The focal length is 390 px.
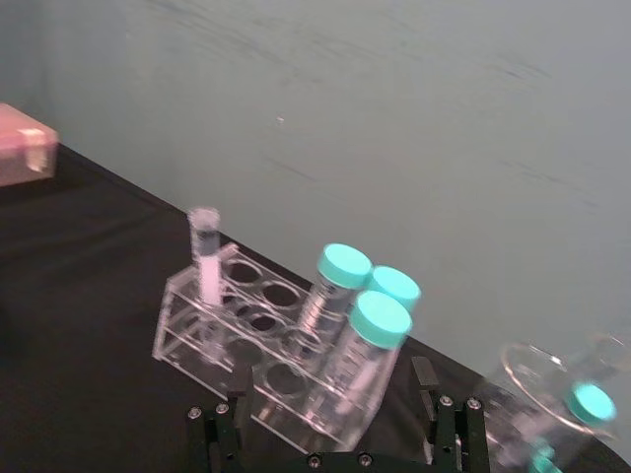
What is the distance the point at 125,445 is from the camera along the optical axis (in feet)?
0.743

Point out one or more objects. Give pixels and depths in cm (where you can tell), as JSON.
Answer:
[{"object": "clear glass cup", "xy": [552, 395]}, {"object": "pink tip box", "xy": [25, 143], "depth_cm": 39.2}]

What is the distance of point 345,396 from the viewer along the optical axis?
227 millimetres

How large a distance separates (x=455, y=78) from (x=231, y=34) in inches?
16.63

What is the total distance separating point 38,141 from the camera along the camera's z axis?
403 millimetres

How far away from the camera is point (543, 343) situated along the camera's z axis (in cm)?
70.9

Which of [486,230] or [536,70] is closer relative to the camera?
[536,70]

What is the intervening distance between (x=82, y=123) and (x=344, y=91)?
66.7 cm

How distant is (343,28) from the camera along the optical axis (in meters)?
0.657

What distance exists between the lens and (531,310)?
27.48 inches

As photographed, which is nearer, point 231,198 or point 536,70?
point 536,70

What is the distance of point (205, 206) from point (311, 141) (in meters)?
0.309

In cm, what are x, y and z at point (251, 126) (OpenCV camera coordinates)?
(-12.6, -22.4, 78.4)

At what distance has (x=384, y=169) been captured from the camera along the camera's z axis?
0.717m

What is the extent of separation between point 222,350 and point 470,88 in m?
0.560

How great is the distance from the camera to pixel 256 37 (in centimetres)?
71.8

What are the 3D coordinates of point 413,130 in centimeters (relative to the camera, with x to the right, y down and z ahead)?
(17.2, -18.5, 67.0)

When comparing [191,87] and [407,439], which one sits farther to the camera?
[191,87]
